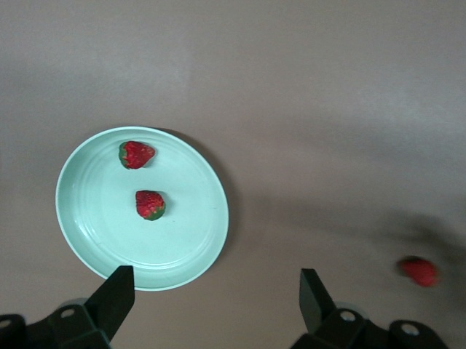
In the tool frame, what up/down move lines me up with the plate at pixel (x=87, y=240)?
You'd move 3.0 cm down.

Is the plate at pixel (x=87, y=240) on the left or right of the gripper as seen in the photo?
Left, that's it.

